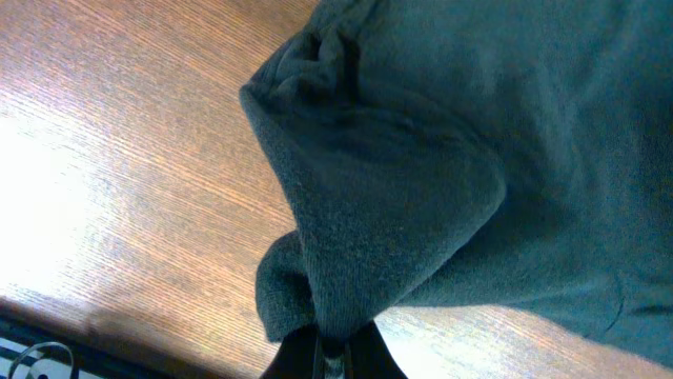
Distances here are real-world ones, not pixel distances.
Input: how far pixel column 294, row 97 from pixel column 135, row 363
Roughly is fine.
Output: around 0.24 m
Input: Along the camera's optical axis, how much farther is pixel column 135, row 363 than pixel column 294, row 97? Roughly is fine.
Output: around 0.04 m
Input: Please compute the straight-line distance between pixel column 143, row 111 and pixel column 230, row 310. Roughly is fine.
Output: around 0.16 m
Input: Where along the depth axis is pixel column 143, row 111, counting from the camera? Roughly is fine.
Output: around 0.24 m
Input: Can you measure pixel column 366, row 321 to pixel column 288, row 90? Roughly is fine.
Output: around 0.18 m
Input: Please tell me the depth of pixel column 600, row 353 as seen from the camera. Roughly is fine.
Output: around 0.32 m
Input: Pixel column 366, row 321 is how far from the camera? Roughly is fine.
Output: around 0.08 m
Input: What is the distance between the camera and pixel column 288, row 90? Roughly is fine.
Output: around 0.23 m
